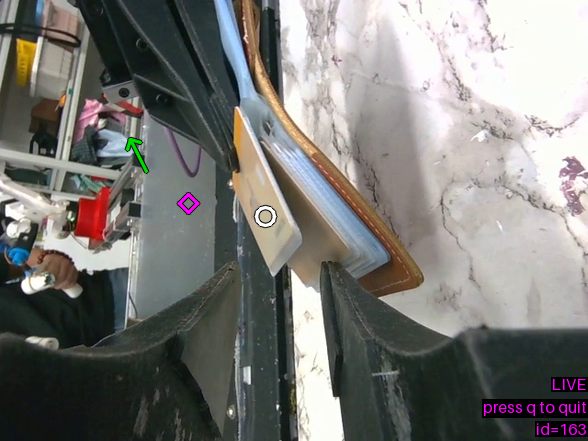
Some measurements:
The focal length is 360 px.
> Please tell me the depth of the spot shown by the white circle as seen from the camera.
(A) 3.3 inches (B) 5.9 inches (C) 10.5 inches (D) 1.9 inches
B
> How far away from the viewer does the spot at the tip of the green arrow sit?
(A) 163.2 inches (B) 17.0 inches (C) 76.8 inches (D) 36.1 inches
C
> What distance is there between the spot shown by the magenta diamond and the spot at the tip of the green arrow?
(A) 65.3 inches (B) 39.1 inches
A
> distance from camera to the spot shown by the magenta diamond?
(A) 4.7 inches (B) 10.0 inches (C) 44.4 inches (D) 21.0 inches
D
